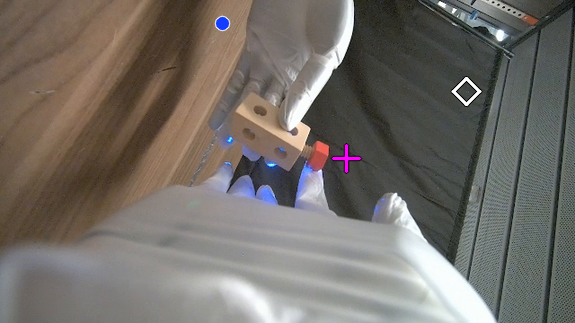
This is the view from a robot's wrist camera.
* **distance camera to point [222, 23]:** 29.0 centimeters
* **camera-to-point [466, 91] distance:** 83.4 centimeters
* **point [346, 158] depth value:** 72.5 centimeters
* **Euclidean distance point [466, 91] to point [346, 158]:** 60.4 centimeters
